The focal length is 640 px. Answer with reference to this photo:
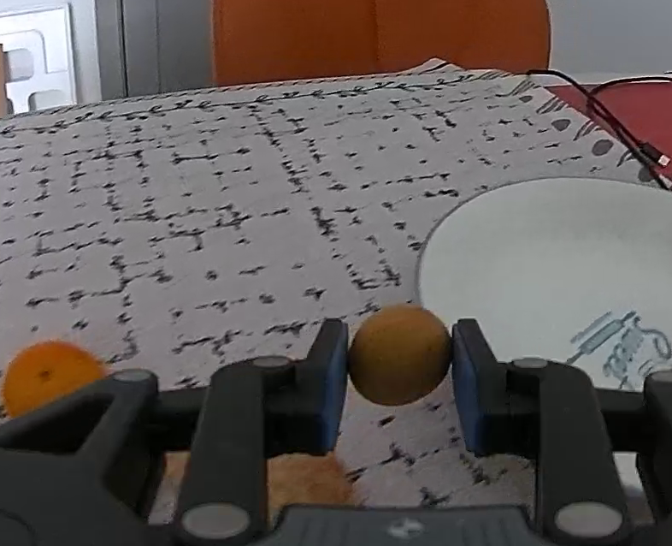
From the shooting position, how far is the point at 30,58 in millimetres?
1446

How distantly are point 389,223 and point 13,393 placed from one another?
21.6cm

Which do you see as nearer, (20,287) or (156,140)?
(20,287)

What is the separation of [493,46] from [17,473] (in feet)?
2.70

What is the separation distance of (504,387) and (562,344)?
17.9 cm

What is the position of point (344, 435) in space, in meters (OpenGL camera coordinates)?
(0.003, -0.061, -0.235)

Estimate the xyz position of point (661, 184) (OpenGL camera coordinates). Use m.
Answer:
(0.208, 0.053, -0.368)

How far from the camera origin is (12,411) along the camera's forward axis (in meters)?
0.21

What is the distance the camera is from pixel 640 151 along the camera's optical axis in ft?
1.45

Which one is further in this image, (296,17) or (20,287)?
(296,17)

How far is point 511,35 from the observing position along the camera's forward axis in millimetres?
779

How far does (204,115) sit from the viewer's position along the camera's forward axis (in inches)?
17.72

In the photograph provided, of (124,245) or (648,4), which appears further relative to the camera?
(648,4)

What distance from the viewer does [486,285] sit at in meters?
0.28

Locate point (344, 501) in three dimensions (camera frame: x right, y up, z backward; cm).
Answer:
(0.2, -7.7, -20.5)

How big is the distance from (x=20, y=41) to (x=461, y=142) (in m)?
1.42

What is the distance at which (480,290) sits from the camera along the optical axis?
27.6 centimetres

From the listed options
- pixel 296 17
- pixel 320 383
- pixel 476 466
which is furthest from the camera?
pixel 296 17

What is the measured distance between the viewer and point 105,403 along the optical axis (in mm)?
92

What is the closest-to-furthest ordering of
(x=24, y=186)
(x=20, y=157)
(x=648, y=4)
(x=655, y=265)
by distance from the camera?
(x=655, y=265) → (x=24, y=186) → (x=20, y=157) → (x=648, y=4)

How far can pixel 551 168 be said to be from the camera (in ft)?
1.34

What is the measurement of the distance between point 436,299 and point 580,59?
107.2 centimetres

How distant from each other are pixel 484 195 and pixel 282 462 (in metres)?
0.17
